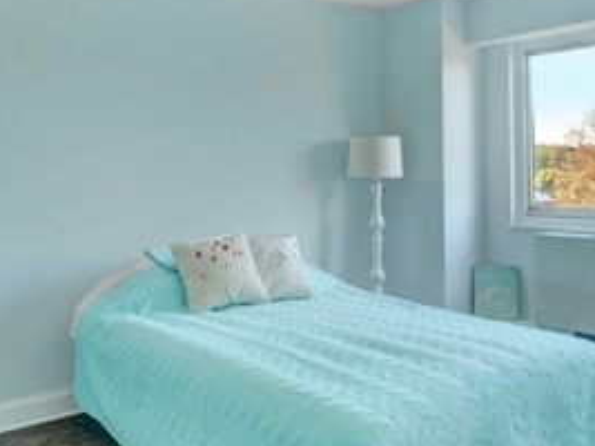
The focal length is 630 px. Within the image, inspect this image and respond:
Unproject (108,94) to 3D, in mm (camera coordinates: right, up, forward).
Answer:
(-1051, 710, 3347)

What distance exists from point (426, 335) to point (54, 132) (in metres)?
2.08

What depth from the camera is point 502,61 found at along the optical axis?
4579 mm

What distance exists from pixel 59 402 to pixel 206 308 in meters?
0.96

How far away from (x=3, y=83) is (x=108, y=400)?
1.61 m

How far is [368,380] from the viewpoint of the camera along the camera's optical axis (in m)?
2.13

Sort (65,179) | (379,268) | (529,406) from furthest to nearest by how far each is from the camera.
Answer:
1. (379,268)
2. (65,179)
3. (529,406)

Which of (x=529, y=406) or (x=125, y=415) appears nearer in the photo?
(x=529, y=406)

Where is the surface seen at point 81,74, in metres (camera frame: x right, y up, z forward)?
(-1.17, 0.80, 3.24)

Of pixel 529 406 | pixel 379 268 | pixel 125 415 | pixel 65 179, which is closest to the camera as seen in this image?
pixel 529 406

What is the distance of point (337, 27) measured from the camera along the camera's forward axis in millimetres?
4464

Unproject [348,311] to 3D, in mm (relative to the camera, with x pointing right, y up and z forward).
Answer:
(236, -421, 3149)

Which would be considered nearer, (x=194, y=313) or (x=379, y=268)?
(x=194, y=313)

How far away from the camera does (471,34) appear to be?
4.53 metres

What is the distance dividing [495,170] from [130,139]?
2.66 metres

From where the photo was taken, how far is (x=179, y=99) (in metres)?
3.65

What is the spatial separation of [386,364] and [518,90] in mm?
2998

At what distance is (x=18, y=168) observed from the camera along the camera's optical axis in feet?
10.0

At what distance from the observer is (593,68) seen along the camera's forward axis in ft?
14.0

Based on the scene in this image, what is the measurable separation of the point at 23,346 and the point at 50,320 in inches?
7.1

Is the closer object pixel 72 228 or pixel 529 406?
pixel 529 406

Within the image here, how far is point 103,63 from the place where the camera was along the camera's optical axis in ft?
10.9

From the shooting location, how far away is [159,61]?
3546 millimetres
